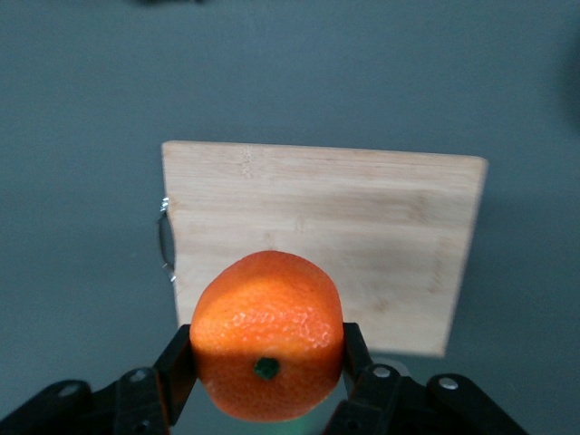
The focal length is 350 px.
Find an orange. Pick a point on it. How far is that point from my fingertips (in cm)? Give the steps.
Where the fingertips would meet: pixel (270, 354), depth ~ 16.4 cm
Orange: pixel (268, 336), depth ~ 12.8 cm
Ahead = object depth - fingertip depth = 12.8 - 16.4 = -3.6 cm
Right of the fingertips ~ 0.2 cm
Down from the fingertips ~ -2.0 cm
Total distance = sqrt(ahead**2 + right**2 + down**2) = sqrt((-3.6)**2 + 0.2**2 + (-2.0)**2) = 4.1 cm
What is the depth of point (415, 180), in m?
0.356
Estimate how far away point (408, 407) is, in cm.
10.2
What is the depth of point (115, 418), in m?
0.088
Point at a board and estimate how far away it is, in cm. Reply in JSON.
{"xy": [363, 226], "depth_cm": 37.7}
